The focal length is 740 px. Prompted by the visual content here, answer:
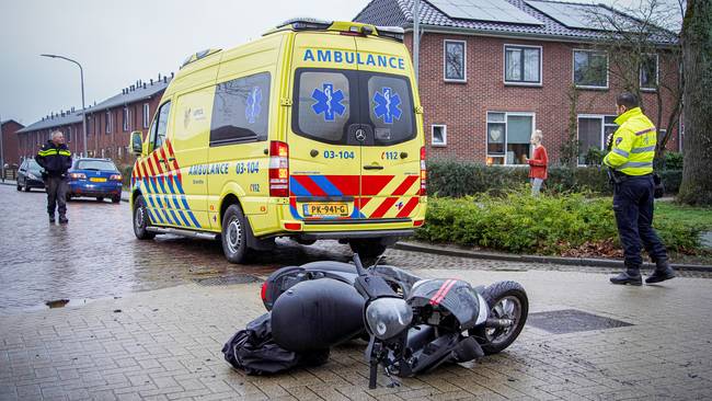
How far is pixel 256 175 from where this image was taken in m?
9.08

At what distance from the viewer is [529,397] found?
4156mm

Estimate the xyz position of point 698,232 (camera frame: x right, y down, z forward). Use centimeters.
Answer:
(469, 44, 1009)

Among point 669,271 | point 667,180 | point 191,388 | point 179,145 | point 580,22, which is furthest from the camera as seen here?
point 580,22

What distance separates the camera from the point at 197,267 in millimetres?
9453

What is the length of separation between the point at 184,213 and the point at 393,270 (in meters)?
6.89

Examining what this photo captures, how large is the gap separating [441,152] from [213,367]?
22.9 m

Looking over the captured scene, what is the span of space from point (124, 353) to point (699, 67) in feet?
49.2

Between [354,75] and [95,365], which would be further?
[354,75]

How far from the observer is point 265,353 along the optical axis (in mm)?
4578

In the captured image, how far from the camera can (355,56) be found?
919 cm

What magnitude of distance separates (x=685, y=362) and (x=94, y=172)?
75.9 ft

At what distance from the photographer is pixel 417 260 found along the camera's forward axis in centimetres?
1038

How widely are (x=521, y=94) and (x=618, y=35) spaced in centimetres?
609

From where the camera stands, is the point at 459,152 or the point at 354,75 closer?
the point at 354,75

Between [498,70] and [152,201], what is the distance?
18.7 metres

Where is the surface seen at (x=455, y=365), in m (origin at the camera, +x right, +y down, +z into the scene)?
(0.64, 1.07, 4.77)

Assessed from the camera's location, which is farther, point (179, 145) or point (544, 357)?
point (179, 145)

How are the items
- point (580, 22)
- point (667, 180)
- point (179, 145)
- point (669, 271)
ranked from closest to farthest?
1. point (669, 271)
2. point (179, 145)
3. point (667, 180)
4. point (580, 22)

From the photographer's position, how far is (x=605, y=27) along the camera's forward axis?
22.7 metres

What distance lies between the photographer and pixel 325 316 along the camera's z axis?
4504 mm

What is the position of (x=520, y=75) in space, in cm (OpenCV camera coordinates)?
(639, -486, 2856)

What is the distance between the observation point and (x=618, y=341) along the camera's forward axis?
5.38 m
